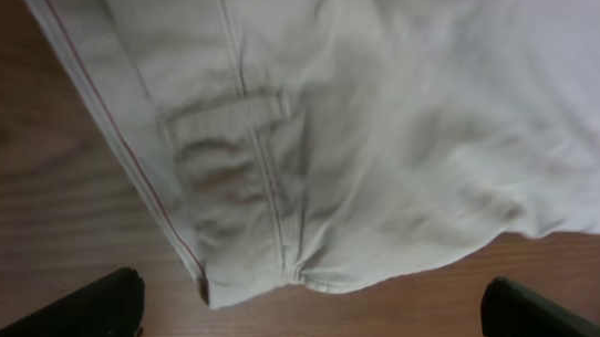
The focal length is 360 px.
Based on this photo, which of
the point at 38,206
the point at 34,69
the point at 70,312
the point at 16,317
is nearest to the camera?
the point at 70,312

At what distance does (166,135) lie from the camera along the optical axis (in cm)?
17.4

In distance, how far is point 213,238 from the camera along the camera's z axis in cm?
19.8

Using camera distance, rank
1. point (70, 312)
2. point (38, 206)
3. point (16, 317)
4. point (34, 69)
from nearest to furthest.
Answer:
point (70, 312) → point (34, 69) → point (38, 206) → point (16, 317)

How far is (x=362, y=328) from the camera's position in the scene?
28.1cm

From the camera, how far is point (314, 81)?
178 millimetres

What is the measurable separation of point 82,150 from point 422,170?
180mm

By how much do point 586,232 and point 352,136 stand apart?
0.25 m

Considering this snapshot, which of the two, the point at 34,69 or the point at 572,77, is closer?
the point at 34,69

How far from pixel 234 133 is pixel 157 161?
4.0 centimetres

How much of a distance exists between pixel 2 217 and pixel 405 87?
209 mm

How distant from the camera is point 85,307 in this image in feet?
0.24

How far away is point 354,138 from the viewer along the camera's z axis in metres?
0.20

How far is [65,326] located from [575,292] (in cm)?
42.7

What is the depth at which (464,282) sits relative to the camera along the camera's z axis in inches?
11.33

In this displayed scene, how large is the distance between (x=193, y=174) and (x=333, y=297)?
0.454ft

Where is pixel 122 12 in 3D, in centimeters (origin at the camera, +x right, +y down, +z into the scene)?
(-7.1, -6.3, 14.6)

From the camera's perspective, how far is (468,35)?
18.7 cm

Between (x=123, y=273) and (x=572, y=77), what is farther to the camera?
(x=572, y=77)

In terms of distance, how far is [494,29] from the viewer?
189mm

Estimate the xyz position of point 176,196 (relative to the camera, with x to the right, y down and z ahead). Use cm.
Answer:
(-6.3, 1.4, 18.9)

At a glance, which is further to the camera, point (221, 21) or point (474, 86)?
point (474, 86)

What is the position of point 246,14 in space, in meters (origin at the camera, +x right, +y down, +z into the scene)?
(-0.023, -0.067, 0.157)
